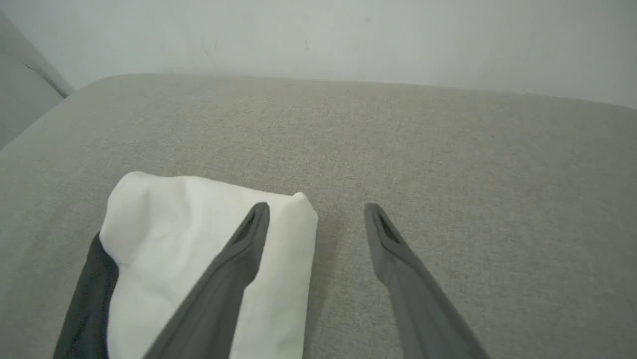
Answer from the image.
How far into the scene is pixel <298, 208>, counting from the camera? Depth: 181 millimeters.
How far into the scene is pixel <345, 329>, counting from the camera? Depth: 172 millimeters.
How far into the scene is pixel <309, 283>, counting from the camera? Depth: 190 millimeters.
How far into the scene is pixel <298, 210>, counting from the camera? Depth: 181 millimeters.
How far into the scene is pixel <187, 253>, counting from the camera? Depth: 186 millimeters.
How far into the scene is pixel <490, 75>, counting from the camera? Depth: 445 millimeters.
